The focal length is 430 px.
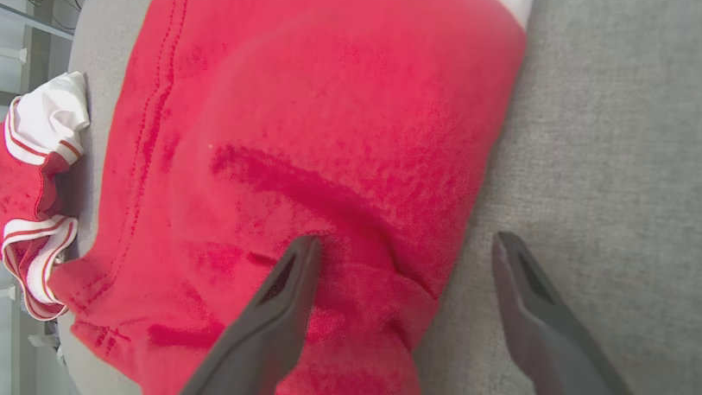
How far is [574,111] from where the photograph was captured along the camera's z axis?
0.301 ft

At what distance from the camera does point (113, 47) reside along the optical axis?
358 mm

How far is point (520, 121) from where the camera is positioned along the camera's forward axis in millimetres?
101

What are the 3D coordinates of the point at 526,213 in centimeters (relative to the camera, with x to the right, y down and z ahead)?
(4.2, 0.4, 9.8)

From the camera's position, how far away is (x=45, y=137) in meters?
0.39

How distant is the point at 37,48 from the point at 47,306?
1766 mm

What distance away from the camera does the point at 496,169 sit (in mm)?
104

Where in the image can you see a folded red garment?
(315,105)

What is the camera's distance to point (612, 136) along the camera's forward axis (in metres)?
0.09

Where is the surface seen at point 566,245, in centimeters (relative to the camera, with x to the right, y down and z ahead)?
(4.8, 1.1, 9.1)

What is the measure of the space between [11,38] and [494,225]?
2213 mm

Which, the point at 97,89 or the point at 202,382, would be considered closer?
the point at 202,382

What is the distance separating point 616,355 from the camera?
0.08 meters

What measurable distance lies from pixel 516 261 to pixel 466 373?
0.122ft

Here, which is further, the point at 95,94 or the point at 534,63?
the point at 95,94

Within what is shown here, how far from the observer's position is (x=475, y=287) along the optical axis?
0.348 ft

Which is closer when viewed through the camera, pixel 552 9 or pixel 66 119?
pixel 552 9

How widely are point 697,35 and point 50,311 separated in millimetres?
489
